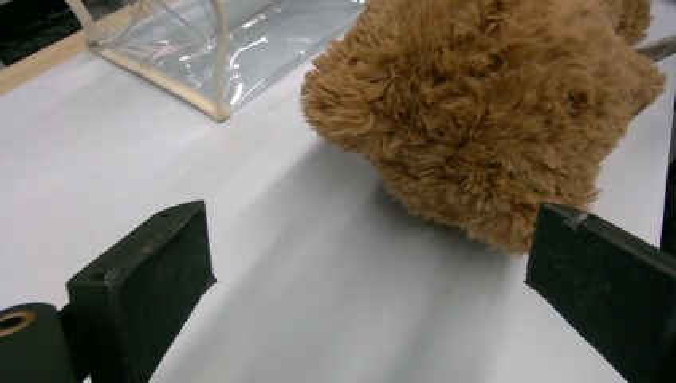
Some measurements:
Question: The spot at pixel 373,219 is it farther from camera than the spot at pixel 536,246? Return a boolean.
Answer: true

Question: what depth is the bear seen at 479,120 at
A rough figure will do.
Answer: roughly 0.13 metres

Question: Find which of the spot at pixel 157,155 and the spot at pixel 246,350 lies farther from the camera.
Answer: the spot at pixel 157,155

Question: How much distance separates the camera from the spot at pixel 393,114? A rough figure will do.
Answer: roughly 0.15 metres

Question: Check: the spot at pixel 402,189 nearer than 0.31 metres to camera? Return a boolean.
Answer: true

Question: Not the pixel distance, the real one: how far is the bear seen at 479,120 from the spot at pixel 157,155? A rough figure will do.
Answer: roughly 0.23 metres

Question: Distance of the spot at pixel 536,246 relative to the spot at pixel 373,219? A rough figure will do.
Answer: roughly 0.15 metres

